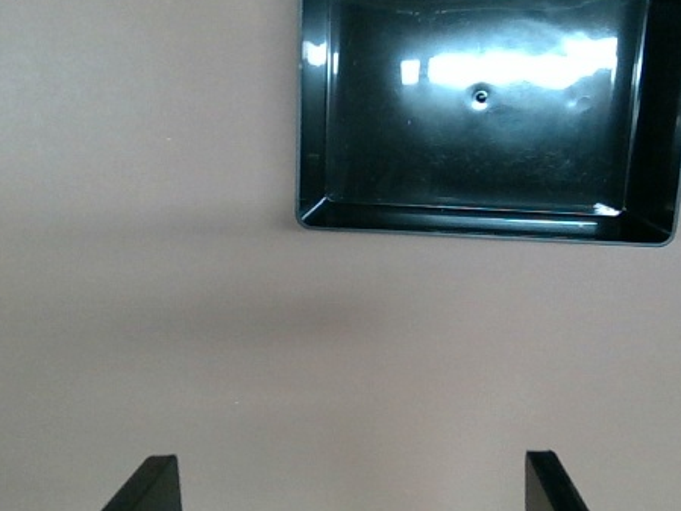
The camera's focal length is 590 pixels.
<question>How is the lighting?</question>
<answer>Bright light glares off the shiny black plastic, while the pale surface is fairly evenly lit with soft shadows.</answer>
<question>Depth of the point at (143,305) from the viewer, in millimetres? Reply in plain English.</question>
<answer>It's about 653 mm away.</answer>
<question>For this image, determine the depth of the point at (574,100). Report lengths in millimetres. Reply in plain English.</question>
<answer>Estimated at 547 mm.</answer>
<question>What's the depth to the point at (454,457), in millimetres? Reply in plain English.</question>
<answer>Around 641 mm.</answer>
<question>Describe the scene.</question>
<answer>A shiny black rectangular tray sits on a plain, pale beige-grey surface, partly cut off at the top right. Two dark gripper fingertips show at the bottom edge. The rest of the surface looks clear.</answer>
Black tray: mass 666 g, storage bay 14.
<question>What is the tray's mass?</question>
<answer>666 g</answer>
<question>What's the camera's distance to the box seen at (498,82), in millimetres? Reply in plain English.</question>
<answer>Its depth is about 554 mm.</answer>
